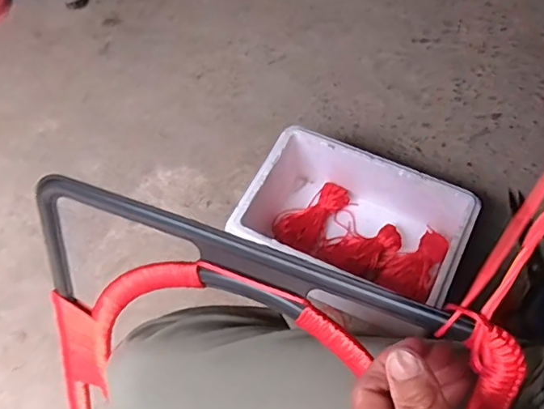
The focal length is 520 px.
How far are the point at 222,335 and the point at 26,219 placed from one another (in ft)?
2.418

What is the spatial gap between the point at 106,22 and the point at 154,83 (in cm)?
20.6

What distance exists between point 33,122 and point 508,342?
112.0 cm

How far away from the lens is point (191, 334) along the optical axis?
0.401 meters

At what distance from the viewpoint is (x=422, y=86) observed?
109.0cm

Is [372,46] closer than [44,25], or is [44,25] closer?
[372,46]

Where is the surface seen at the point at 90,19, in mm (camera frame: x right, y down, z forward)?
(-423, -439, 1308)

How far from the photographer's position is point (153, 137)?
1151mm

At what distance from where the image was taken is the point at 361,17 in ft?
3.995

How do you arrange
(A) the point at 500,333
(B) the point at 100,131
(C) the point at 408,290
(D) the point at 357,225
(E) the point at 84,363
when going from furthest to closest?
(B) the point at 100,131
(D) the point at 357,225
(C) the point at 408,290
(E) the point at 84,363
(A) the point at 500,333

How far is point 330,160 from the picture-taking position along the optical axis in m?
0.871

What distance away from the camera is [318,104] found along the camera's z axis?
112.0 cm

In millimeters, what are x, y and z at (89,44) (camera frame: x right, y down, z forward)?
(-412, -368, 1266)

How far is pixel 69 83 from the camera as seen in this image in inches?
47.82

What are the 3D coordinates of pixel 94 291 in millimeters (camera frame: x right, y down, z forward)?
(-295, 148, 919)

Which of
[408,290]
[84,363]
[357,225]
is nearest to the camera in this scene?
[84,363]

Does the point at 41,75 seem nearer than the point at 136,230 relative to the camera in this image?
No

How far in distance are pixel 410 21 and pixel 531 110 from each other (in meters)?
0.344

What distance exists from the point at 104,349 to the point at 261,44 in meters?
0.944

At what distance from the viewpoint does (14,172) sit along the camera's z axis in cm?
109.7

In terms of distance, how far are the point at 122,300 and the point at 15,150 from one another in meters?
0.861

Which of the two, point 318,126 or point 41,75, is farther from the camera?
point 41,75

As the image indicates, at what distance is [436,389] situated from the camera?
241mm
